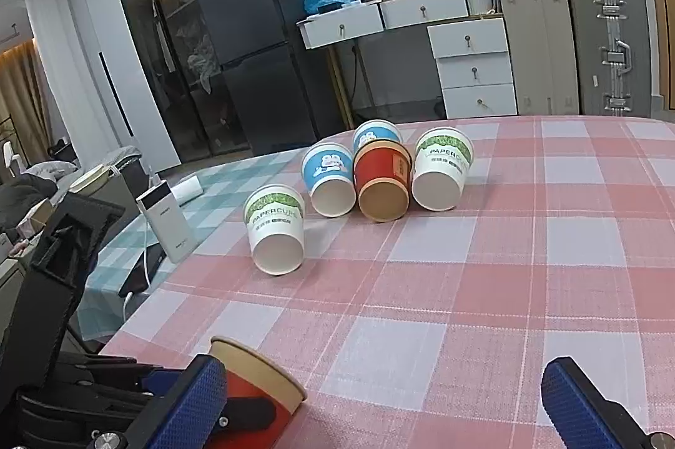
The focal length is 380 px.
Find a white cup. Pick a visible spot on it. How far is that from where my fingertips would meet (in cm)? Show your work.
Where the fingertips would meet: pixel (386, 360), depth: about 12.9 cm
White cup: pixel (274, 211), depth: about 38.8 cm
Ahead = object depth - fingertip depth = 38.8 - 12.9 = 25.9 cm
Right of the fingertips: about -11.5 cm
Down from the fingertips: about -8.3 cm
Total distance = sqrt(ahead^2 + right^2 + down^2) = sqrt(25.9^2 + (-11.5)^2 + (-8.3)^2) = 29.5 cm
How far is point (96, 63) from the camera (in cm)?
224.7
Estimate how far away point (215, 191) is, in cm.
96.7
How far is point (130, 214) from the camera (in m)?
1.06
